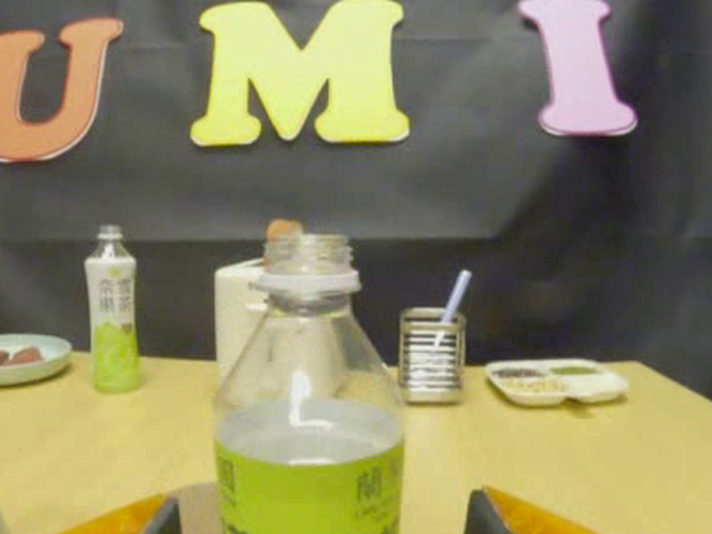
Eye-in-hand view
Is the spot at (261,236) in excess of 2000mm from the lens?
No
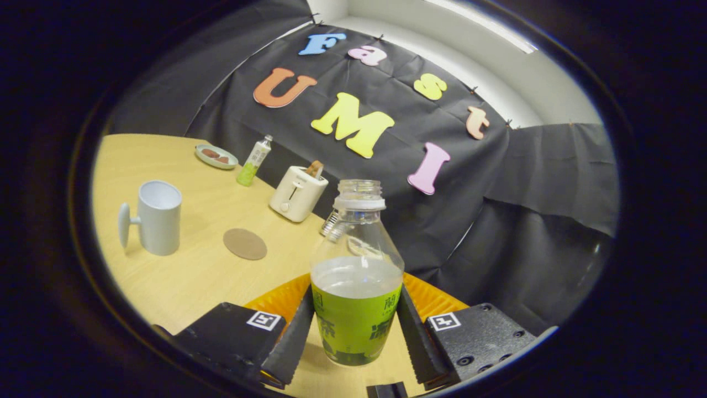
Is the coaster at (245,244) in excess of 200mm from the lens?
Yes
